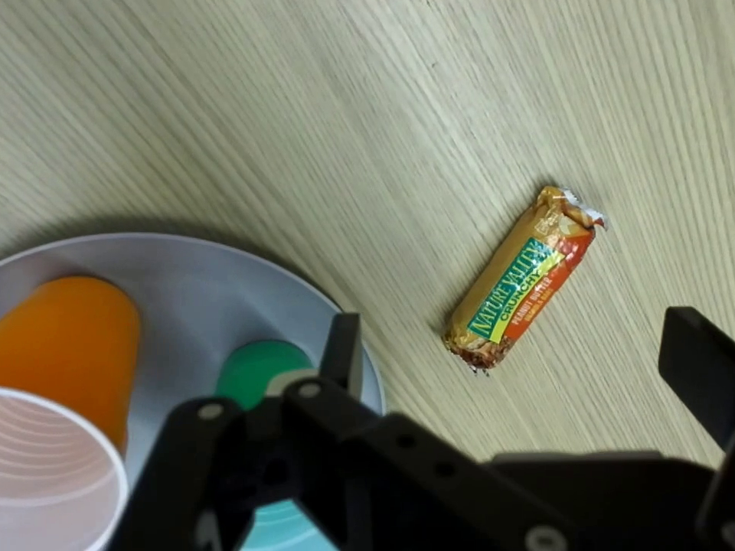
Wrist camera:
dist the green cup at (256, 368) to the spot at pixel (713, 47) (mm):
307
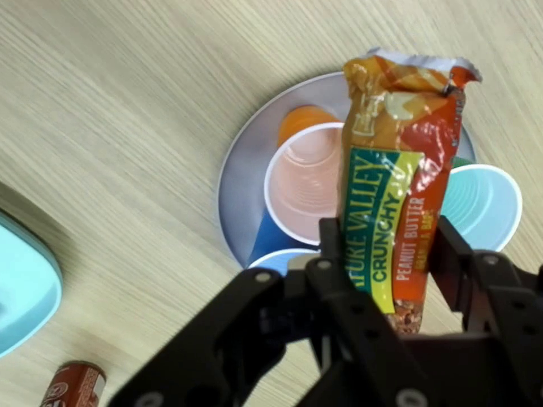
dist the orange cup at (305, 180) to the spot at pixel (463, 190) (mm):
138
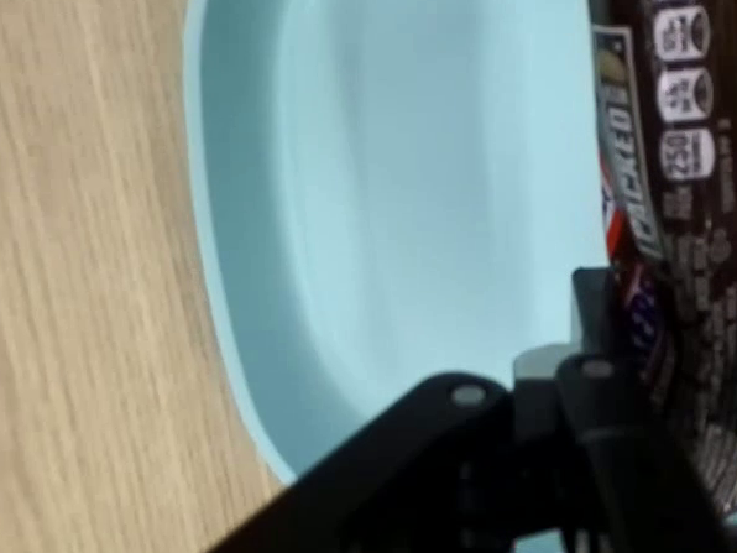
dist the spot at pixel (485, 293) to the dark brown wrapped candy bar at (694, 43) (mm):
127
